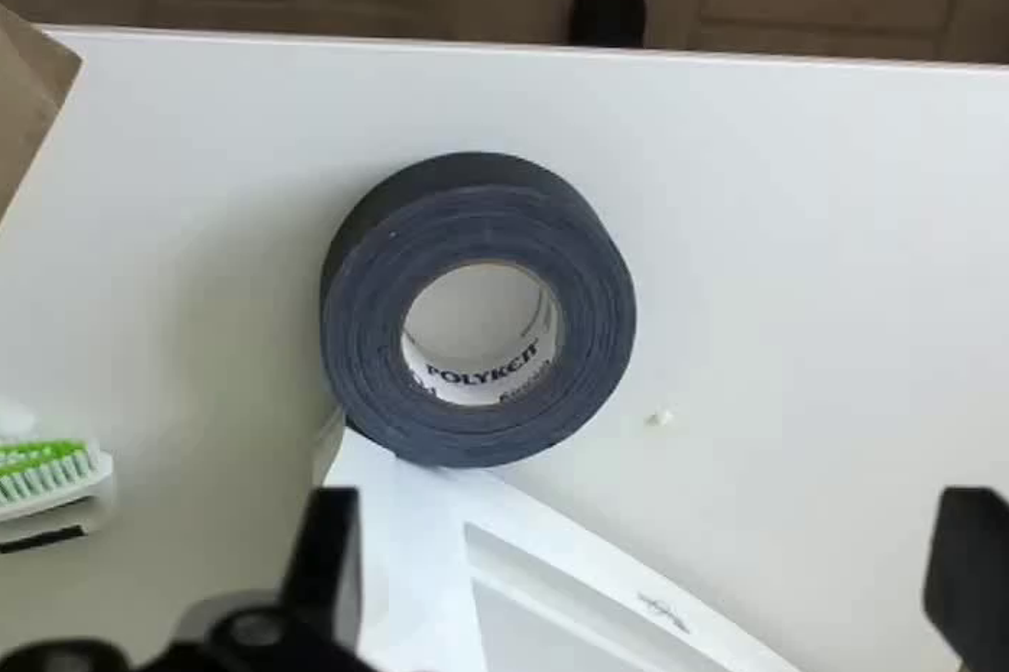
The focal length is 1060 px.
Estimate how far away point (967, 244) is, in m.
0.573
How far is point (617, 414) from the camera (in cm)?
60.5
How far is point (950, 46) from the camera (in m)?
1.327
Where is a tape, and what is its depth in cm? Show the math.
Location: (470, 210)
Opposite edges: (321, 310), (635, 310)
Size in pixels = 635 − 321 = 314 px
Actual size ≈ 15.0 cm
Depth = focal length × actual size ÷ size in pixels = 1060 × 15.0 ÷ 314 = 50.6 cm
